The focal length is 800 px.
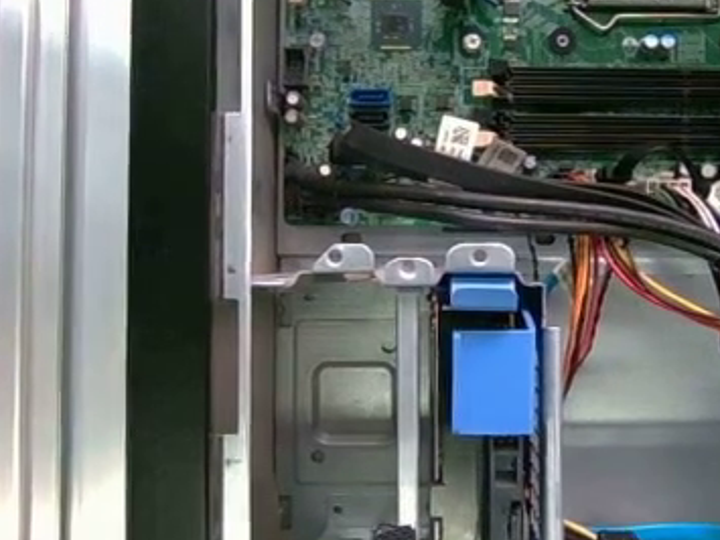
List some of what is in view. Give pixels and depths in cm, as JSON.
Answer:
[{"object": "disk", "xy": [491, 498], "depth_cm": 20.3}]

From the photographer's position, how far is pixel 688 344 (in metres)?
0.34

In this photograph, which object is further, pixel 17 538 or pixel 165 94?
pixel 17 538

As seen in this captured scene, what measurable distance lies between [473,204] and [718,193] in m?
0.12

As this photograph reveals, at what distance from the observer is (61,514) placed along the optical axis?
0.37 meters

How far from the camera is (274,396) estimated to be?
1.175 ft

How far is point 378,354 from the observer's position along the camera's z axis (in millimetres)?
355

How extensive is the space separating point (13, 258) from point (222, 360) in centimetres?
21.9

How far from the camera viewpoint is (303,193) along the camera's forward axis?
335 mm

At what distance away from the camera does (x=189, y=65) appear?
18.9cm

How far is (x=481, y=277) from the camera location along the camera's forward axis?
0.654ft

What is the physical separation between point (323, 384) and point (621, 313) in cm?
13.6

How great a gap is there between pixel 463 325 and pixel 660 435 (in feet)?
0.62

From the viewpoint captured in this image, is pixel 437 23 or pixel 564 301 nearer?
pixel 564 301

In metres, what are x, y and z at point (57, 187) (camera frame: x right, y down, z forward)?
(-0.132, -0.037, 0.372)

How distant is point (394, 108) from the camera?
340 millimetres

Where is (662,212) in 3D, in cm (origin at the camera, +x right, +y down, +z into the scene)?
(10.7, -2.0, 27.3)

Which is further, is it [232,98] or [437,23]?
[437,23]
